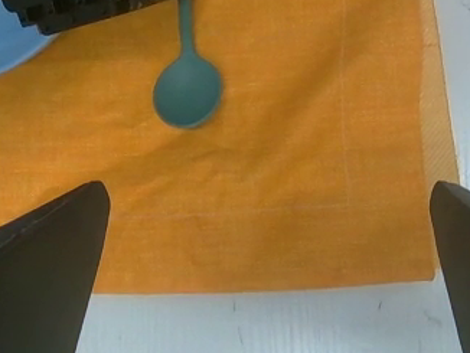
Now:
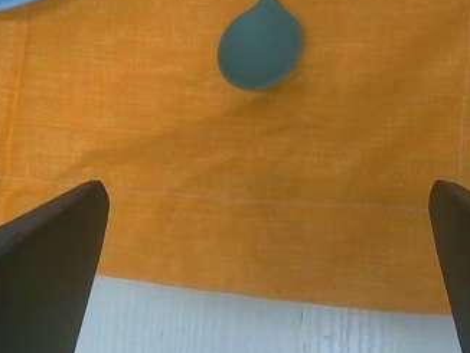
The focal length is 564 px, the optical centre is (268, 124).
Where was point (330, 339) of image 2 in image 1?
[259, 321]
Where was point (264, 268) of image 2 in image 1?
[201, 269]
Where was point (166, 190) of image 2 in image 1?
[115, 215]
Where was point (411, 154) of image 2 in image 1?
[307, 164]
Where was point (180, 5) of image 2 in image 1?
[115, 63]
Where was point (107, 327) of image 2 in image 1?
hidden
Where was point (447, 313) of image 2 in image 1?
[347, 285]
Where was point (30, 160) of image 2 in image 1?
out of view
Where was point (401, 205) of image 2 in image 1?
[304, 205]
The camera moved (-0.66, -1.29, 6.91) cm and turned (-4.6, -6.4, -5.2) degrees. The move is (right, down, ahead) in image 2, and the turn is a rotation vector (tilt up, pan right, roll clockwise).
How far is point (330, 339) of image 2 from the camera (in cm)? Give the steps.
Match in image 1: (259, 321)
Lens distortion: small
With the camera's turn undone = (259, 321) rotated by (4.6, 6.4, 5.2) degrees = (306, 273)
Shift in y = 273 - 339 = -66 px
Pixels from centre = 273 - 124 = 149 px
Depth = (focal length * move down - pixels from centre * move ahead) / shift = (564 * (-1.29) - 149 * 6.91) / (-66) = (-727.56 - 1029.59) / (-66) = -1757.15 / (-66) = 26.6 cm
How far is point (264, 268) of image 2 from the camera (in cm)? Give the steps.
Match in image 1: (201, 269)
Lens distortion: small
With the camera's turn undone = (201, 269) rotated by (4.6, 6.4, 5.2) degrees = (254, 217)
Shift in y = 217 - 268 = -51 px
Pixels from centre = 217 - 124 = 93 px
Depth = (focal length * move down - pixels from centre * move ahead) / shift = (564 * (-1.29) - 93 * 6.91) / (-51) = (-727.56 - 642.63) / (-51) = -1370.19 / (-51) = 26.9 cm
